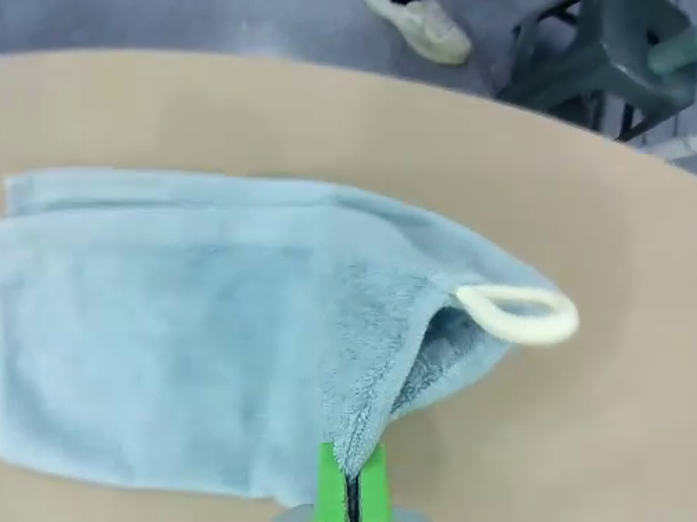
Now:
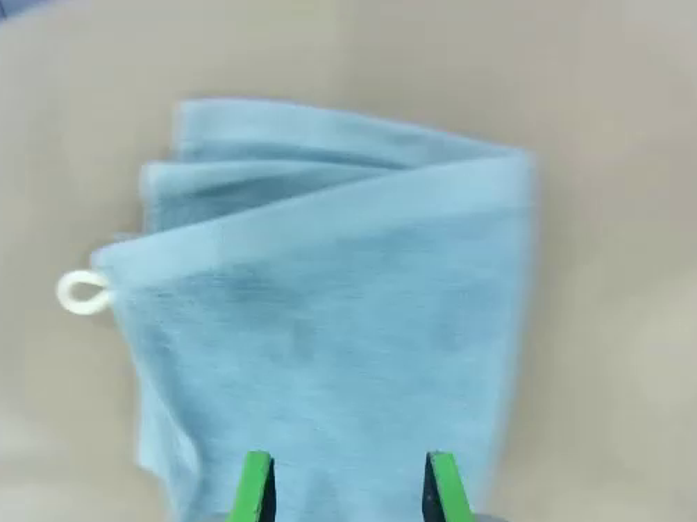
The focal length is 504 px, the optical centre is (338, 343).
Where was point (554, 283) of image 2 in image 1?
[276, 360]
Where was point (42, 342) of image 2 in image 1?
out of view
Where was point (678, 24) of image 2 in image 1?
[449, 154]
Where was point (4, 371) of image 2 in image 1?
out of view
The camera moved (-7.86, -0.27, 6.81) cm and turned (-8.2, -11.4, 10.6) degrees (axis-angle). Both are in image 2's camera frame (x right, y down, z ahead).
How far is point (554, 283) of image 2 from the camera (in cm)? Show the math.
In image 1: (276, 360)
Lens distortion: too large to triangulate
Estimated depth: about 21.5 cm
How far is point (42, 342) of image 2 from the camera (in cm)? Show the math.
In image 1: out of view, so can't triangulate
Estimated depth: about 24.0 cm
